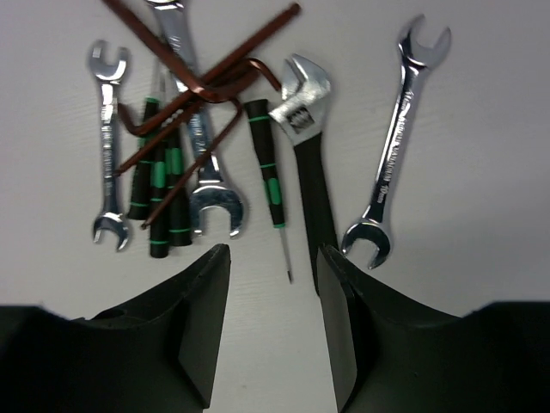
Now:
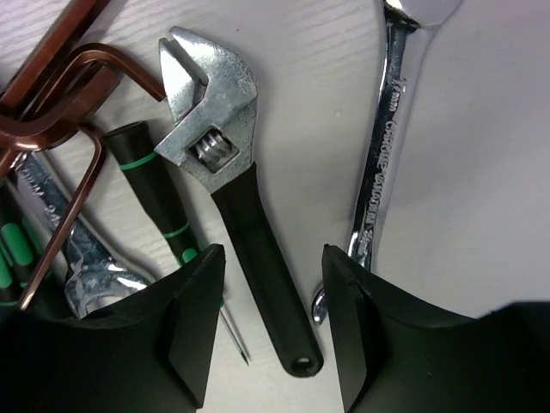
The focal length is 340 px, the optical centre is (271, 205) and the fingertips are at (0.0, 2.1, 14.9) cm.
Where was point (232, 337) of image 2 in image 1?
[285, 258]
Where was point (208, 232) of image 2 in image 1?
[285, 171]
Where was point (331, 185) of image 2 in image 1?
[364, 152]
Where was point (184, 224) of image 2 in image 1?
[273, 162]
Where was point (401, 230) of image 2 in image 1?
[407, 189]
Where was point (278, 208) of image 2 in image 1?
[330, 162]
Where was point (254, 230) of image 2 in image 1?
[314, 174]
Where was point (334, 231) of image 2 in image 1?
[363, 181]
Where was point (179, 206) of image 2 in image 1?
[272, 151]
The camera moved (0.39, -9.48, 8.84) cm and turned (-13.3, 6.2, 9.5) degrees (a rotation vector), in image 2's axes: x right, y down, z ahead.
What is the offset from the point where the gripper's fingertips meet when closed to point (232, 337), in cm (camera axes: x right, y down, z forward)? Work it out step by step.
In image 1: (285, 258)
Lens distortion: small
Corrected for the turn = (285, 258) rotated by (13.3, -6.2, -9.5) degrees = (250, 179)
Shift in y = 179 - 337 = -158 px
Pixels from centre = 179 - 205 = -26 px
Depth = (focal length × move down - pixels from centre × move ahead) / shift = (340 × (-9.48) - (-26) × 8.84) / (-158) = (-3223.2 - (-229.84)) / (-158) = -2993.36 / (-158) = 18.9 cm
Right of the camera = (x - centre x) × depth / focal length = (232 - 271) × 18.9 / 340 = -2.2 cm
Down from the camera = (y - centre y) × depth / focal length = (337 - 205) × 18.9 / 340 = 7.3 cm
From the fingertips = (right, down, depth) - fingertips = (-2.2, 7.3, 18.9) - (0.0, 2.1, 14.9) = (-2.2, 5.2, 4.0) cm
If I closed now, would that point be between the fingertips? no
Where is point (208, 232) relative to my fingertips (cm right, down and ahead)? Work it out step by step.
In image 1: (285, 171)
Lens distortion: small
Corrected for the turn = (285, 171) rotated by (13.3, -6.2, -9.5) degrees = (235, 89)
Shift in y = 89 - 232 = -143 px
Pixels from centre = 89 - 205 = -116 px
Depth = (focal length × move down - pixels from centre × move ahead) / shift = (340 × (-9.48) - (-116) × 8.84) / (-143) = (-3223.2 - (-1025.44)) / (-143) = -2197.76 / (-143) = 15.4 cm
Right of the camera = (x - centre x) × depth / focal length = (208 - 271) × 15.4 / 340 = -2.9 cm
Down from the camera = (y - centre y) × depth / focal length = (232 - 205) × 15.4 / 340 = 1.2 cm
From the fingertips = (right, down, depth) - fingertips = (-2.9, 1.2, 15.4) - (0.0, 2.1, 14.9) = (-2.9, -0.9, 0.5) cm
If I closed now, would that point be between the fingertips? maybe
